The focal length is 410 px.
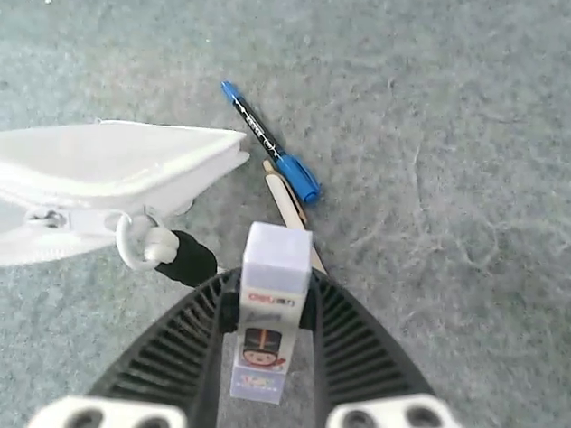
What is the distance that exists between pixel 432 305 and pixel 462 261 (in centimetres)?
3.6

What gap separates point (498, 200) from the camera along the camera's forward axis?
0.276 m

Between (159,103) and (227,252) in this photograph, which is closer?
(227,252)

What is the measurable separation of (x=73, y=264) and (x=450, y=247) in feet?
1.106

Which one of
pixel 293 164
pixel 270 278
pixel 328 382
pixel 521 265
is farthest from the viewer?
pixel 293 164

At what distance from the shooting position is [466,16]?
1.153ft

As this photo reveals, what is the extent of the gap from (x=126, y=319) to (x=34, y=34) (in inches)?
20.17

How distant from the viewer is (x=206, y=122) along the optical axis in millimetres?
409

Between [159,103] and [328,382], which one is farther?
[159,103]

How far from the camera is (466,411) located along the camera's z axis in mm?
231

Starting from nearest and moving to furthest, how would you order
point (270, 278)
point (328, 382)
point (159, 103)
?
point (328, 382)
point (270, 278)
point (159, 103)

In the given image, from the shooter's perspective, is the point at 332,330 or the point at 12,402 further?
the point at 12,402

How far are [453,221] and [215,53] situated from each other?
31.3cm

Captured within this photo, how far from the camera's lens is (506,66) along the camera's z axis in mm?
317

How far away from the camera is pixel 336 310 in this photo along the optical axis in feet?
0.375

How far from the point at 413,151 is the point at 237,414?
226 millimetres

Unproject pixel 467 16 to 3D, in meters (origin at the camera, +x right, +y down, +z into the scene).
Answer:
(0.158, -0.171, 0.351)

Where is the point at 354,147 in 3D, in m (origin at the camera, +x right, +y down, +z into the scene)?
(0.057, -0.055, 0.335)

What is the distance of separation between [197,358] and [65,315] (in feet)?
1.101

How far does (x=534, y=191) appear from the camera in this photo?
0.270 meters

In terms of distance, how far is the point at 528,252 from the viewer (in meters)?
0.256

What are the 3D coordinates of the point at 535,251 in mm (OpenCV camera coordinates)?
(158, 24, 255)

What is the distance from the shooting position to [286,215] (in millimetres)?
313
